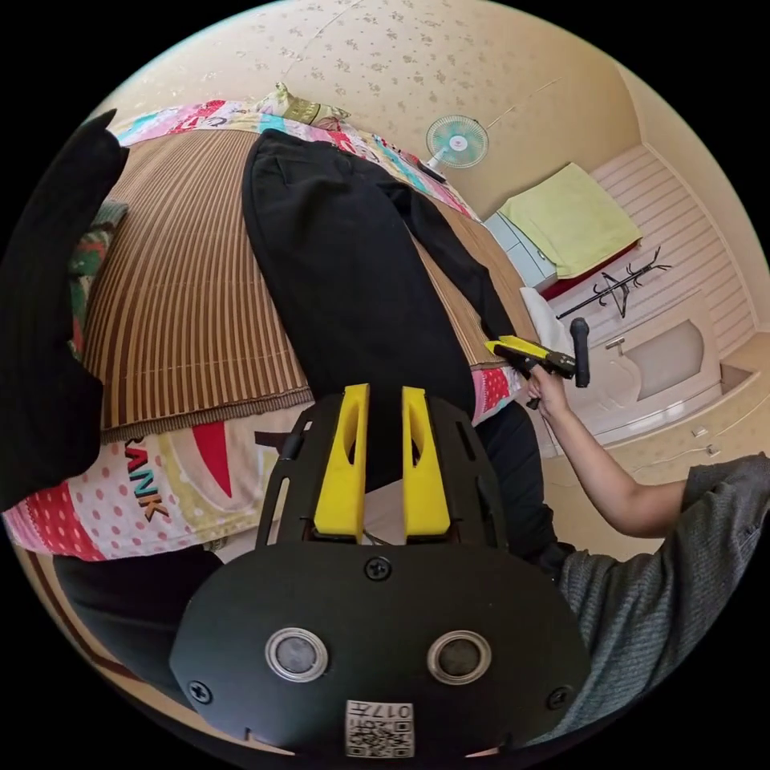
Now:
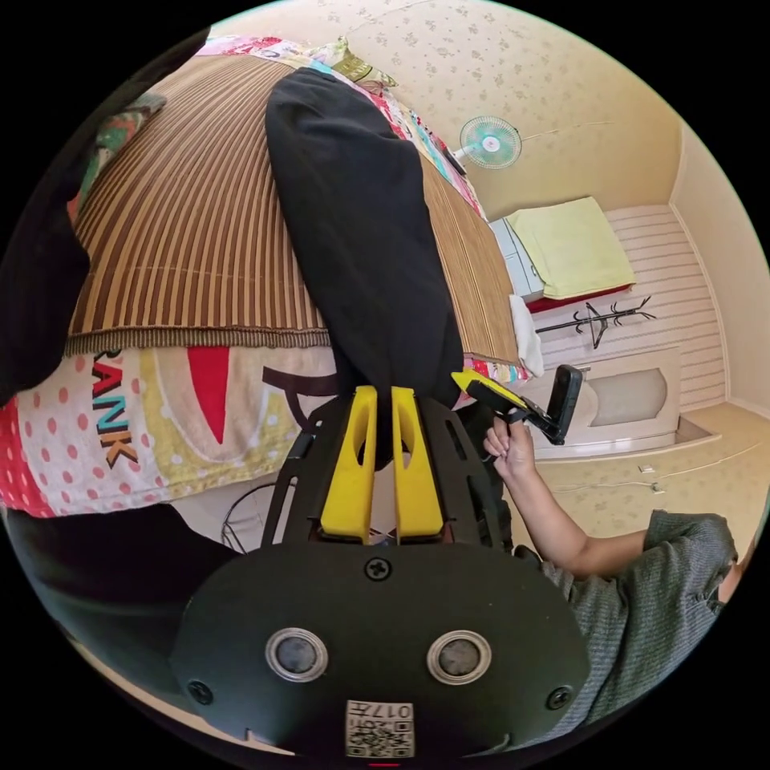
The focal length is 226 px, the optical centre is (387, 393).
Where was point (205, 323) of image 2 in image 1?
[202, 406]
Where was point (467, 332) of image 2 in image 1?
[471, 344]
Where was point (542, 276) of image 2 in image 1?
[551, 258]
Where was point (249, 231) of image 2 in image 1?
[224, 317]
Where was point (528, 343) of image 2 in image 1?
[551, 332]
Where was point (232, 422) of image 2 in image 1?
[236, 479]
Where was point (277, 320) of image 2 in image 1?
[261, 389]
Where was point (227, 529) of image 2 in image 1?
hidden
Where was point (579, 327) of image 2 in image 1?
[602, 300]
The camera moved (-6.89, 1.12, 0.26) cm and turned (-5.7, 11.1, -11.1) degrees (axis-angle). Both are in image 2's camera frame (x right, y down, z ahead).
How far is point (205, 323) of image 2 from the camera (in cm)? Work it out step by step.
Match in image 1: (202, 406)
Lens distortion: too large to triangulate
Depth ≈ 13.4 cm
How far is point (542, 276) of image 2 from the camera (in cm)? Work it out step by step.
Match in image 1: (551, 258)
Lens distortion: too large to triangulate
Depth ≈ 181.8 cm
